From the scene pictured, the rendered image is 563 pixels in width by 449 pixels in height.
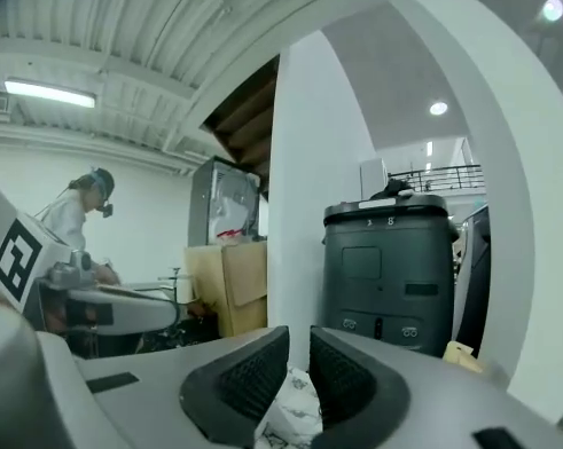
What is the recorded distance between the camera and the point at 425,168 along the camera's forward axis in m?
4.52

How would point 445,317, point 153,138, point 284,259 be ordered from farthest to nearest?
point 153,138 → point 284,259 → point 445,317

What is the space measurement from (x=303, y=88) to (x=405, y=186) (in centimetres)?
94.3

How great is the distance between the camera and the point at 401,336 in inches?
17.69

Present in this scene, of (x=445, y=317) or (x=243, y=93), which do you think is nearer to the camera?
(x=445, y=317)

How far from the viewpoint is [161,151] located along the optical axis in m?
2.28

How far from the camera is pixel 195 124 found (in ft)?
6.06

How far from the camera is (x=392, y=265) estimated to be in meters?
0.52

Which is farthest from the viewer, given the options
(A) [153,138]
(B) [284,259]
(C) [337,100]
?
(A) [153,138]

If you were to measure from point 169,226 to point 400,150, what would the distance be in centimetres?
663.4

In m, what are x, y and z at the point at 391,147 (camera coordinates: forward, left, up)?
(4.958, -3.653, 2.722)

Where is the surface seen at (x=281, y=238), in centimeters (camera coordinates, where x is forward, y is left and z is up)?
(77.7, 0.1, -6.5)

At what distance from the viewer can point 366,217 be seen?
0.60m

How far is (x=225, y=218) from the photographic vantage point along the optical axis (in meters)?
1.51

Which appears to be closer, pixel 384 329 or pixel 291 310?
pixel 384 329

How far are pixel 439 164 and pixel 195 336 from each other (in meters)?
6.98

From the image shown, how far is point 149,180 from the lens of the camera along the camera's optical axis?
2.49 meters

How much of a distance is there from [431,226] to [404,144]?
20.041ft

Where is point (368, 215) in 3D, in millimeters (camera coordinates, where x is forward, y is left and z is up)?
(594, -323, 36)

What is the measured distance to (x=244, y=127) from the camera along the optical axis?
1.93 metres

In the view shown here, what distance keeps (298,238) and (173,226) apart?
2.73 meters

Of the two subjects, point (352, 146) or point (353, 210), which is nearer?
point (353, 210)

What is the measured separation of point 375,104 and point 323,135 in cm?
428.7
